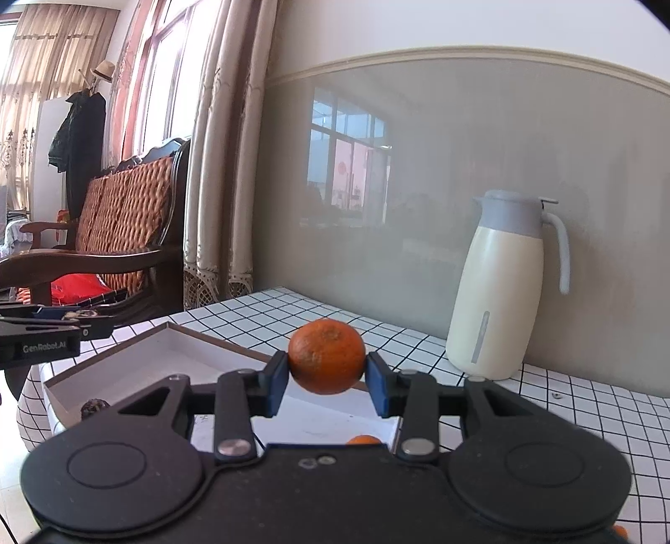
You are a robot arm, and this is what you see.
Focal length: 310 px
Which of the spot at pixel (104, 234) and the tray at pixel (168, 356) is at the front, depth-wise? tray at pixel (168, 356)
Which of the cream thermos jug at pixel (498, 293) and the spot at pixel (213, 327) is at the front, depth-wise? cream thermos jug at pixel (498, 293)
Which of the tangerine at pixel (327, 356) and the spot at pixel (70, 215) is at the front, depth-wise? tangerine at pixel (327, 356)
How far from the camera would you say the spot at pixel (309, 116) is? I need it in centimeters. 65.8
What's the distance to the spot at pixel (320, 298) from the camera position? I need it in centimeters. 71.1
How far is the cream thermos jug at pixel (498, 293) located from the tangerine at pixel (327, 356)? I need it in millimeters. 339
